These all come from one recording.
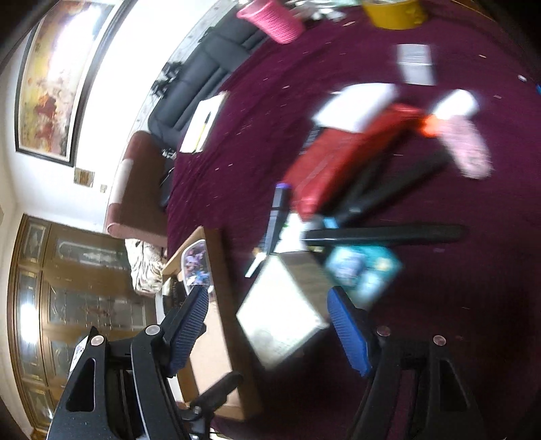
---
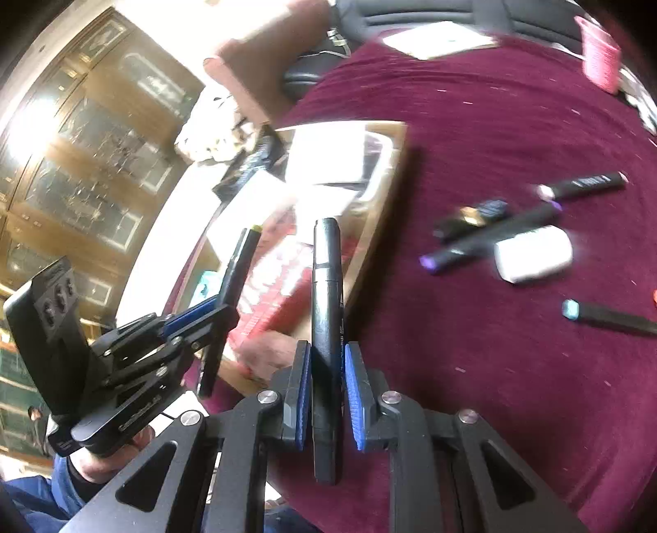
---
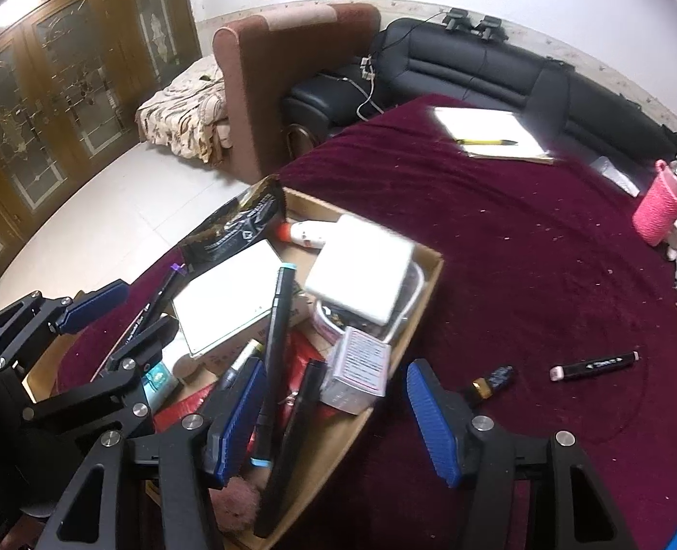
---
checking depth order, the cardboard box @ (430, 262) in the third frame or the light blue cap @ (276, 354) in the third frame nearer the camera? the light blue cap
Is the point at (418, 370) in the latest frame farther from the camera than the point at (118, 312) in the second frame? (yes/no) no
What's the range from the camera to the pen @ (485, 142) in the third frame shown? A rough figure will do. about 17 inches
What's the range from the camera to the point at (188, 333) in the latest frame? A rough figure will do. about 8 inches
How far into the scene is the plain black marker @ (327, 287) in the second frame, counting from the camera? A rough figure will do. about 5 inches
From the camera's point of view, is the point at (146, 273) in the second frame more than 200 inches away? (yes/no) no
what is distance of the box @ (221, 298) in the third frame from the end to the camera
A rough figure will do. about 11 inches
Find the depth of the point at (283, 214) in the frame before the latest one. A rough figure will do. about 9 inches
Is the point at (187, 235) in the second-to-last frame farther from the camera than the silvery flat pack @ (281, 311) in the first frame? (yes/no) yes
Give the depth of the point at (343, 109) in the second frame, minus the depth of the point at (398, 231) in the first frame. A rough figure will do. 7 inches
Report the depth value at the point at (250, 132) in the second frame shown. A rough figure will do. about 52 inches
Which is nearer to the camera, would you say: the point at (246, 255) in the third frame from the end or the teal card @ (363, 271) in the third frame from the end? the teal card @ (363, 271) in the third frame from the end
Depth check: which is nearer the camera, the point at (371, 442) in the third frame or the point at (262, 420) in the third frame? the point at (262, 420) in the third frame
